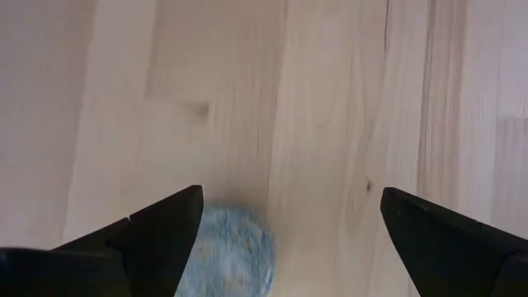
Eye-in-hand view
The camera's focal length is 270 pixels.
1. What translation, sideways and vertical only, points the jaws at the blue disc?
3.0 centimetres left, then 5.1 centimetres down
2. How far from the camera would you say the blue disc is?
14.1 centimetres
